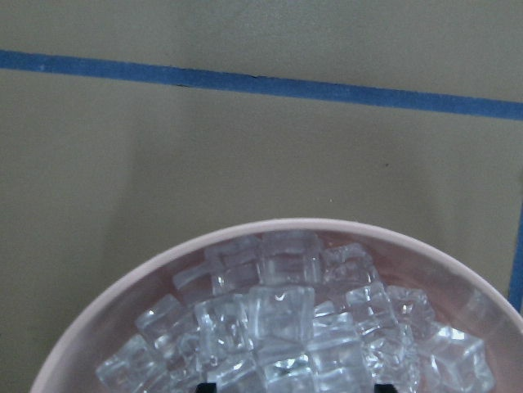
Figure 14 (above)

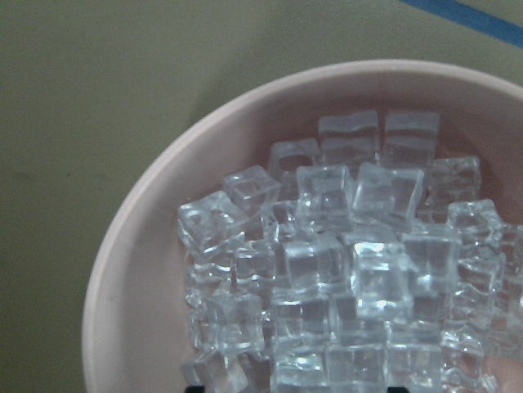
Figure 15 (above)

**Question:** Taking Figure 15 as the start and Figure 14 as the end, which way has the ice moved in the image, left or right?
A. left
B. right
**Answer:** A

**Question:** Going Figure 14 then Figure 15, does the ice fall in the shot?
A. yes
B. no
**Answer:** B

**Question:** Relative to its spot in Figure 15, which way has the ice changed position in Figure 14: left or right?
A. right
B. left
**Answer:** B

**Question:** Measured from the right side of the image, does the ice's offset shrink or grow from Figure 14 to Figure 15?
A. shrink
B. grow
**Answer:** A

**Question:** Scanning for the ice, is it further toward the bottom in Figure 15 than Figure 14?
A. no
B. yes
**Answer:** A

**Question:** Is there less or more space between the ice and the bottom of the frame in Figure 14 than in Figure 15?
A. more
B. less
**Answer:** B

